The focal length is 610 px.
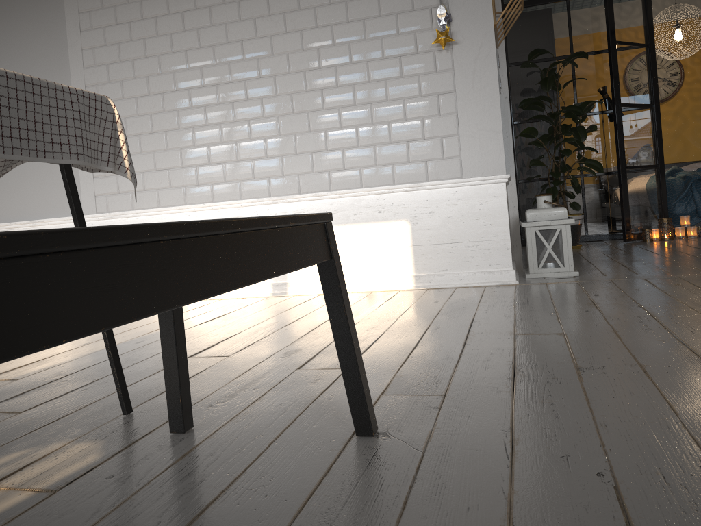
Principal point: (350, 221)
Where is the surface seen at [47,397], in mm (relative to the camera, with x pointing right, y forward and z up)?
(-870, 1740, -505)

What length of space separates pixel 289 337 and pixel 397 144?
1.51 m

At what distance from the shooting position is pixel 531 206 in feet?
19.5

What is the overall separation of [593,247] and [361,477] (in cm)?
463

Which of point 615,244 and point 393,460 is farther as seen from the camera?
point 615,244

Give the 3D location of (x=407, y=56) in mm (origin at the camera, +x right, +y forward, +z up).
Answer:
(321, 3399, 926)

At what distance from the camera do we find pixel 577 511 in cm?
86

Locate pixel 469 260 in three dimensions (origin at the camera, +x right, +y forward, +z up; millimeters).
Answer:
(664, 3366, -217)

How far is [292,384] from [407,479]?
697 mm

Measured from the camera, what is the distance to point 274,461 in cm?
114

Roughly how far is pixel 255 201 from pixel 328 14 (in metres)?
1.18

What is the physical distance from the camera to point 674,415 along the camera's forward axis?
1.20 metres

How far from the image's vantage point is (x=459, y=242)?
338 centimetres

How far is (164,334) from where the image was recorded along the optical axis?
1291mm

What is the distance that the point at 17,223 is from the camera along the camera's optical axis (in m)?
4.14

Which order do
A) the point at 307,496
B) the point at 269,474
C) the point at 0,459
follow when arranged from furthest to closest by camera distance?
the point at 0,459, the point at 269,474, the point at 307,496

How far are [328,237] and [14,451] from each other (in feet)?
2.77

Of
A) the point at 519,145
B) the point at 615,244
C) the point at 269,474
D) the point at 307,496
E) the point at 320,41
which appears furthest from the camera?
the point at 519,145

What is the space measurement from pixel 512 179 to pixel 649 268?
3.10 feet

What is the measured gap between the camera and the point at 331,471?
1069 mm

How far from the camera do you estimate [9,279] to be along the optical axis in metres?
0.44

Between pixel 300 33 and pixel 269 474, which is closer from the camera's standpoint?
pixel 269 474

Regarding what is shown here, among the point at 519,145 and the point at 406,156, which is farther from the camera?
the point at 519,145
